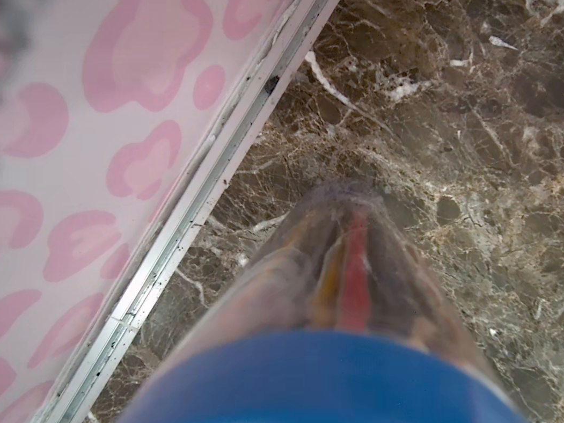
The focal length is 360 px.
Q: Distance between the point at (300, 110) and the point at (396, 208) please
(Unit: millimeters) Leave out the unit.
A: 87
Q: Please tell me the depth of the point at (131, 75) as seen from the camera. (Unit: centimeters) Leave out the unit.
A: 20.5
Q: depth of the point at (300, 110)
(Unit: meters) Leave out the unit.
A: 0.243
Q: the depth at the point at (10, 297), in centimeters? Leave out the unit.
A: 22.3
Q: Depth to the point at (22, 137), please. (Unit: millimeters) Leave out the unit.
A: 175
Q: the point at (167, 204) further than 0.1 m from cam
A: yes
